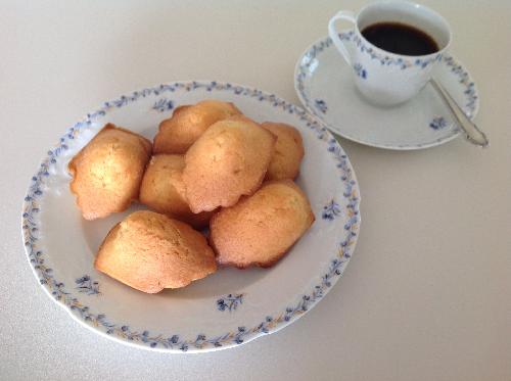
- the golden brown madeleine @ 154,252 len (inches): 3
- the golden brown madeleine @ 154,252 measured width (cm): 5
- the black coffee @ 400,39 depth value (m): 0.51
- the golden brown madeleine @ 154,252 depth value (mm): 399
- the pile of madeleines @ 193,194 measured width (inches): 5
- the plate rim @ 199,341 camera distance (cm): 38
